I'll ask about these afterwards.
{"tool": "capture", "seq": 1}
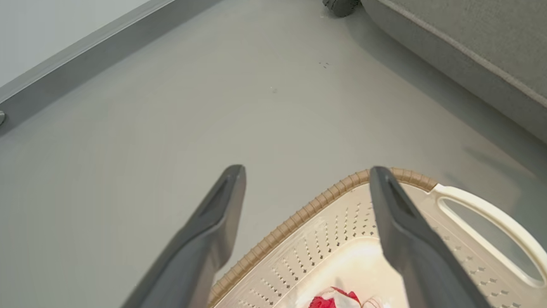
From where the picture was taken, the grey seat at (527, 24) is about 27.9 centimetres away.
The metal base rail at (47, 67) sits 48.3 centimetres from the camera.
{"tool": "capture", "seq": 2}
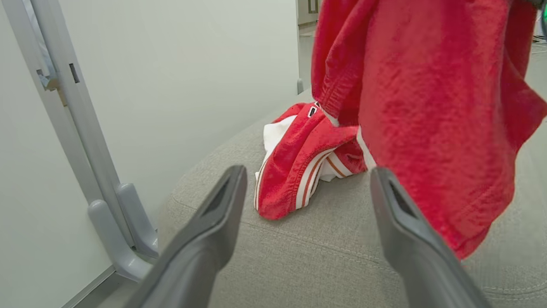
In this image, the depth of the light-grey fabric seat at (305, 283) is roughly 34.6 centimetres.
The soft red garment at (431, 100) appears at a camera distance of 19.1 centimetres.
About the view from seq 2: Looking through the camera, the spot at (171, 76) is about 76.3 centimetres away.
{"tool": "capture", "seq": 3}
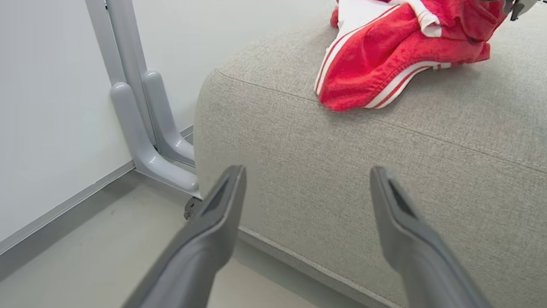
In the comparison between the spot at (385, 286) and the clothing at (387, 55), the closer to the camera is the clothing at (387, 55).
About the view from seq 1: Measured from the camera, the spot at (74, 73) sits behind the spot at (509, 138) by 12.9 centimetres.
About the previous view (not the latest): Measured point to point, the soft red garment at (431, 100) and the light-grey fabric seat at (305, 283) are 24.7 centimetres apart.
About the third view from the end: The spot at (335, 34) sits 53.9 centimetres from the camera.
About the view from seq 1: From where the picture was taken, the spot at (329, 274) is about 34.0 centimetres away.
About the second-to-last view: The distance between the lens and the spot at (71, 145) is 58.9 centimetres.
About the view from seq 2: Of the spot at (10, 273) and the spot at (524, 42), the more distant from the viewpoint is the spot at (10, 273).
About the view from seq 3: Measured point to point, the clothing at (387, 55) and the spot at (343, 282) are 26.5 centimetres apart.
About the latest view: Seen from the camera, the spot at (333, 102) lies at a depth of 29.2 centimetres.
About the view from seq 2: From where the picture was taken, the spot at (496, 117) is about 17.3 centimetres away.
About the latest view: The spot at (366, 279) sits 34.9 centimetres from the camera.
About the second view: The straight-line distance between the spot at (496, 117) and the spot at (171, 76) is 71.5 centimetres.
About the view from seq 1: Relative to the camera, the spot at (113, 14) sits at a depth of 49.7 centimetres.
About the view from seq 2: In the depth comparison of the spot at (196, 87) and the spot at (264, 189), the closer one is the spot at (264, 189).
